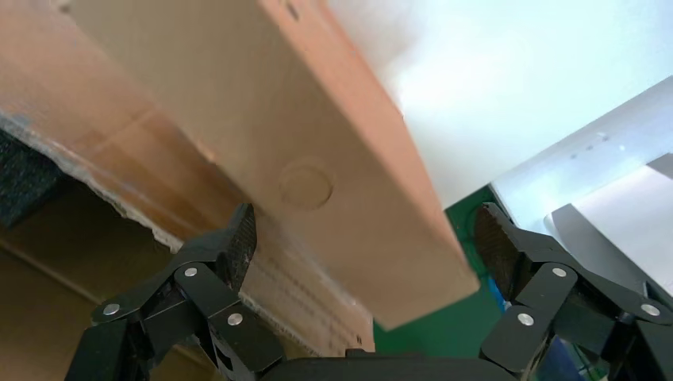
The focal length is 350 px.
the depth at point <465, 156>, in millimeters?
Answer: around 394 millimeters
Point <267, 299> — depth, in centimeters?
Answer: around 24.8 centimeters
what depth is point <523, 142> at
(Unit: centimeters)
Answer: around 38.4 centimeters
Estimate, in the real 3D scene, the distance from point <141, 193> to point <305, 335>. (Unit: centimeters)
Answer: around 15.8 centimeters
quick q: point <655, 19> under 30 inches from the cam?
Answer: yes
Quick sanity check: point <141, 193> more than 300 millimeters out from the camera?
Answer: no
